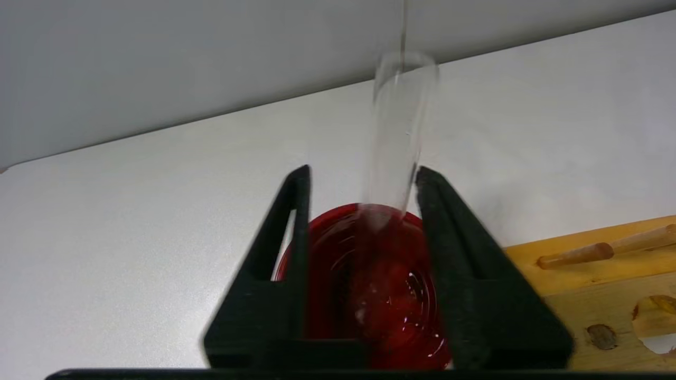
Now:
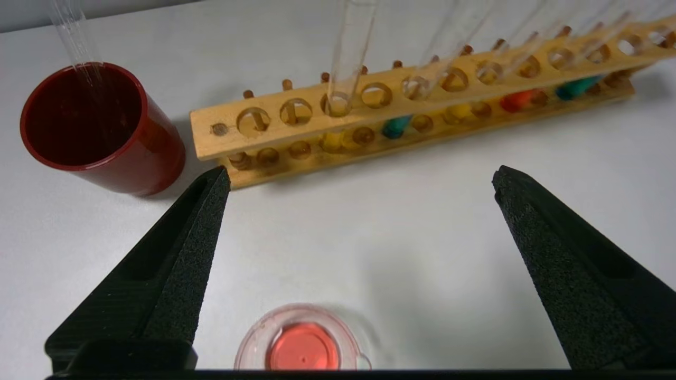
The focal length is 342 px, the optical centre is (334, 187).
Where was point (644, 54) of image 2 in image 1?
out of view
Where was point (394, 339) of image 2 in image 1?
out of view
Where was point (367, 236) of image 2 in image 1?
out of view
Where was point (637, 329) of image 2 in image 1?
on the gripper
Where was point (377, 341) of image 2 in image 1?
out of view
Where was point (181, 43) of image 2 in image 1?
[391, 126]
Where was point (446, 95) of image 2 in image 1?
out of view
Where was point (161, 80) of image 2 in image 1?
[372, 178]
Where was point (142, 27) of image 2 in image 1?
[338, 106]
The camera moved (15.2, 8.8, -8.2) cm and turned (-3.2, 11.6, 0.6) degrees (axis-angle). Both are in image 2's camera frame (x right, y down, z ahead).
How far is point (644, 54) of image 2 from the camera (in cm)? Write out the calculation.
Match in image 1: out of view, so can't triangulate
Depth by eye ~ 27.4 cm
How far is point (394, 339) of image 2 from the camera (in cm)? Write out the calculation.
Match in image 1: out of view, so can't triangulate
Depth by eye ~ 27.9 cm
